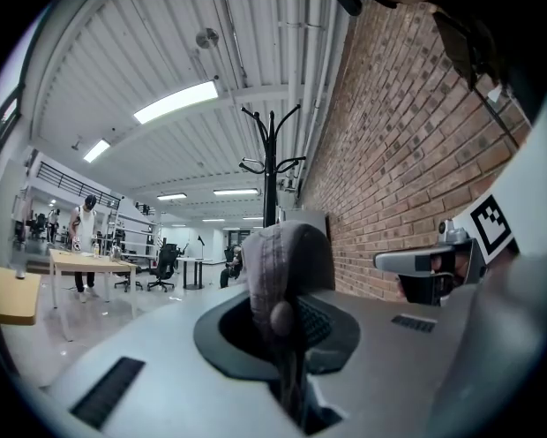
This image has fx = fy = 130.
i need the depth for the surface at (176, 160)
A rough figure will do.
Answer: 2.5 m.
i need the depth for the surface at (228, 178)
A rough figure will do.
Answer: 3.4 m.
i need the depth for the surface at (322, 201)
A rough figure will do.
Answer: 1.8 m.
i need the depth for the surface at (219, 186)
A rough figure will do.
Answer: 3.5 m.
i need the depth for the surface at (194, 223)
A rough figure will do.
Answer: 3.7 m.
